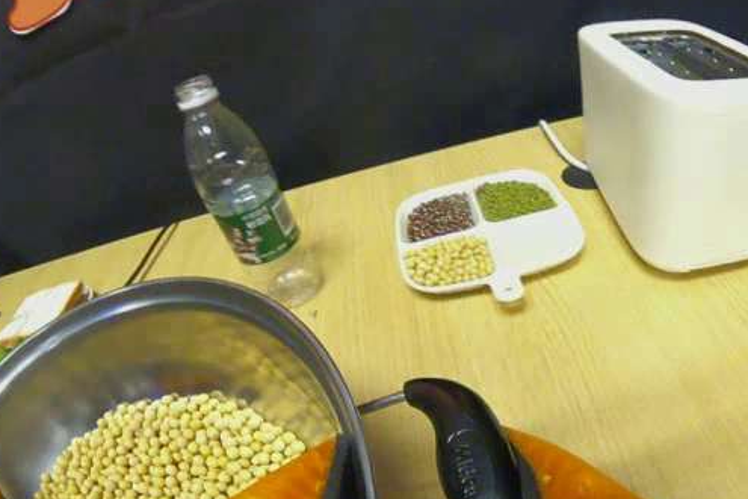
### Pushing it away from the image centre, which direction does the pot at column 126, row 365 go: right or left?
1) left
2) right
1

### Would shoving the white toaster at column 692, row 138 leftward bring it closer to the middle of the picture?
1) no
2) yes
2

